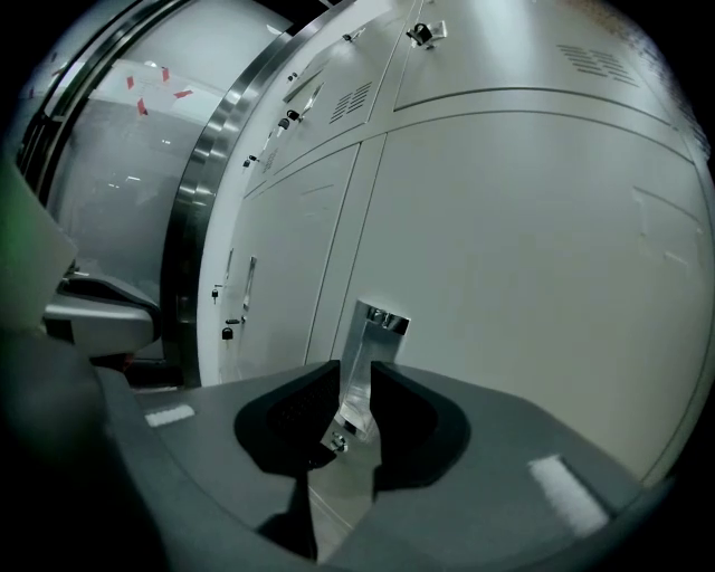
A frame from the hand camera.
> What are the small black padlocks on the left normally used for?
They are used to keep doors locked.
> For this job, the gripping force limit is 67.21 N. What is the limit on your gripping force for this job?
The gripping force limit is 67.21 N.
> The bright handle at x=374, y=334 to the spot at x=486, y=191, how far? Report lengths in cm.
About 11.3 cm, straight-line.
> How far into the scene is the spot at x=463, y=205, counting from the camera? Report lengths in cm.
I'd estimate 8.4 cm.
> In this picture, how far from the camera is the spot at x=486, y=191? Report lengths in cm.
7.5 cm, roughly.
> hey which is further back, the bright handle at x=374, y=334 or the spot at x=326, y=253
Probably the spot at x=326, y=253.
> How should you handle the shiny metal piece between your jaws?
Grip it firmly, pull gently
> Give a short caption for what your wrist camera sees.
Gripper facing pale cabinet doors
